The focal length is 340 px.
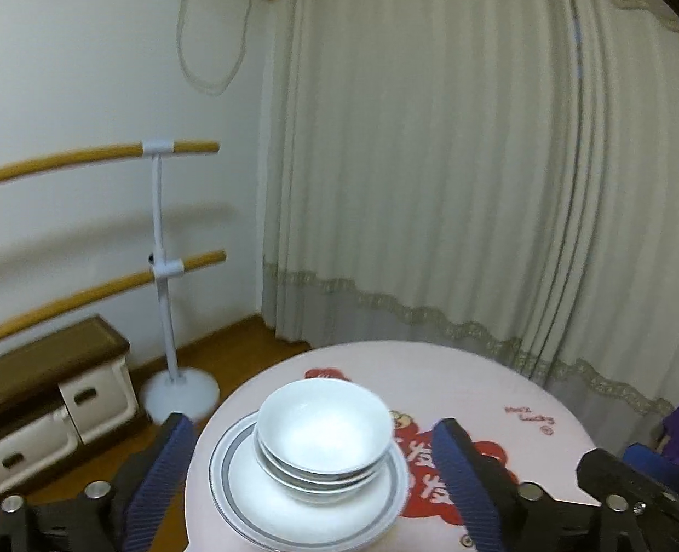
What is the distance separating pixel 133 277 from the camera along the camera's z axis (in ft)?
3.57

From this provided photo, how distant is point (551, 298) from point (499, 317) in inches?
9.28

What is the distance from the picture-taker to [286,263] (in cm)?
179.6

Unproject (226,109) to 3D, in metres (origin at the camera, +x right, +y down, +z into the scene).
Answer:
(-0.536, -0.852, 1.555)

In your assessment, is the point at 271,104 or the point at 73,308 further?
the point at 271,104

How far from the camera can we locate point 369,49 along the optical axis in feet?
4.11

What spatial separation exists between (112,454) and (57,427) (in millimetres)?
306

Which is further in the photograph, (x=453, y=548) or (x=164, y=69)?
(x=164, y=69)

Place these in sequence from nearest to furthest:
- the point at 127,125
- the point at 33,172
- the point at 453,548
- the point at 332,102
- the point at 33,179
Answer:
the point at 453,548 → the point at 33,172 → the point at 33,179 → the point at 127,125 → the point at 332,102

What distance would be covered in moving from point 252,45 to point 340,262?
1231 mm

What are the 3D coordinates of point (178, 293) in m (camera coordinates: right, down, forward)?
(-0.815, 0.072, 1.655)

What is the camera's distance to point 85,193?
1083 millimetres

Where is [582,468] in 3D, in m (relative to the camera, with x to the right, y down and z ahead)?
(0.167, 0.119, 0.167)

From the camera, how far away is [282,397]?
336mm

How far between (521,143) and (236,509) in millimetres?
1261

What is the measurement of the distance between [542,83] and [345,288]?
1.25 meters

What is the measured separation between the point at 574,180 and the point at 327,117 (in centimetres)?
103.6

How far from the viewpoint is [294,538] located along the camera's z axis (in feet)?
0.86

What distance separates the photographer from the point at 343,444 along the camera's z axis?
297mm

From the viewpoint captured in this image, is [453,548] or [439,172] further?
[439,172]

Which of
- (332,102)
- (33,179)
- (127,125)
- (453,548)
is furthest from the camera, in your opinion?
(332,102)

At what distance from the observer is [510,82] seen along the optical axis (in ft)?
3.26

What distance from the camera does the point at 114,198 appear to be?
1199mm
